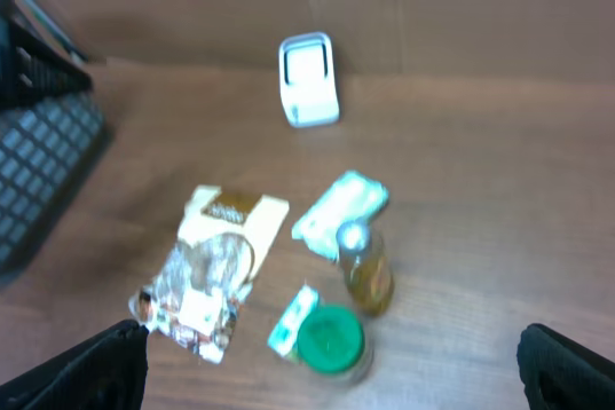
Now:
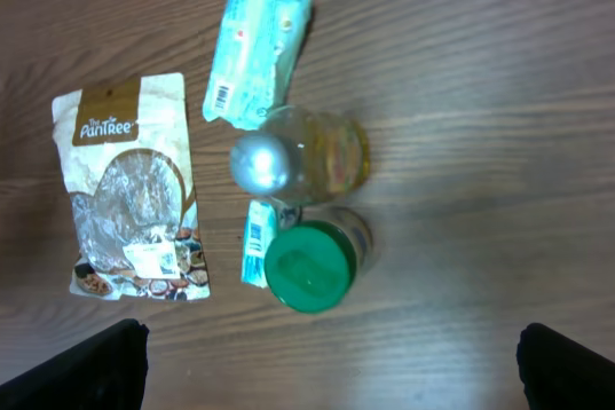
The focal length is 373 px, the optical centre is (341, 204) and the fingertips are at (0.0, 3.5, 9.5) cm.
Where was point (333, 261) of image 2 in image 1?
[352, 335]
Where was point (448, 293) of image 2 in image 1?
out of view
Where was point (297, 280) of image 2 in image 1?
[319, 341]
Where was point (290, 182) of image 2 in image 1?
[363, 251]
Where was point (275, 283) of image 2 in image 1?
[302, 339]
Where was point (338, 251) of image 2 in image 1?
[358, 330]
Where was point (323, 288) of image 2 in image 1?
[336, 353]
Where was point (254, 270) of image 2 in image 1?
[281, 337]
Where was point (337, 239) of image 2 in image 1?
[359, 325]
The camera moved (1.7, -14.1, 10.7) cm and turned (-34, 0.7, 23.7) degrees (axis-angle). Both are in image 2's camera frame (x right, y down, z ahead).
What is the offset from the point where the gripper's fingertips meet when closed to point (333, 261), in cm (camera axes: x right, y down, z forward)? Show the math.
In image 1: (352, 335)
Lens distortion: small
Without the rotation = (352, 335) rotated by (34, -0.7, -23.7) degrees = (352, 98)
Shift in y = 98 - 261 = -163 px
Pixels from centre = 98 - 204 = -106 px
Depth = (focal length * move down - pixels from centre * move ahead) / shift = (373 * (-14.1) - (-106) * 10.7) / (-163) = (-5259.3 - (-1134.2)) / (-163) = -4125.1 / (-163) = 25.3 cm
Right of the camera = (x - centre x) * depth / focal length = (333 - 341) * 25.3 / 373 = -0.5 cm
Down from the camera = (y - centre y) * depth / focal length = (261 - 204) * 25.3 / 373 = 3.9 cm
From the fingertips = (right, down, depth) - fingertips = (-0.5, 3.9, 25.3) - (0.0, 3.5, 9.5) = (-0.5, 0.4, 15.8) cm
Would closing now pinch that exact spot? no
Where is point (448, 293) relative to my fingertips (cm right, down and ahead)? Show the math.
In image 1: out of view, so can't triangulate
Depth ≈ 32.6 cm
Right of the camera = (x - centre x) * depth / focal length = (448 - 341) * 32.6 / 373 = 9.4 cm
Down from the camera = (y - centre y) * depth / focal length = (293 - 204) * 32.6 / 373 = 7.8 cm
From the fingertips = (right, down, depth) - fingertips = (9.4, 7.8, 32.6) - (0.0, 3.5, 9.5) = (9.4, 4.3, 23.1) cm
Would closing now pinch that exact spot? no
